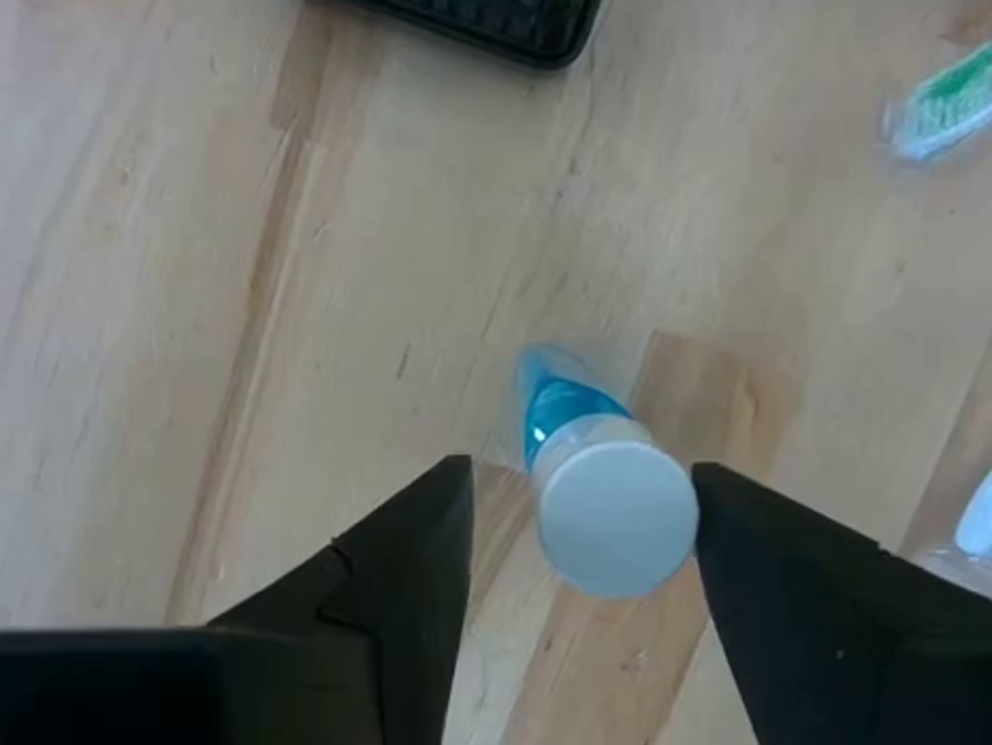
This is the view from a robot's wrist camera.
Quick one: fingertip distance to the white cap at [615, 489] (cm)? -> 2.0 cm, roughly.
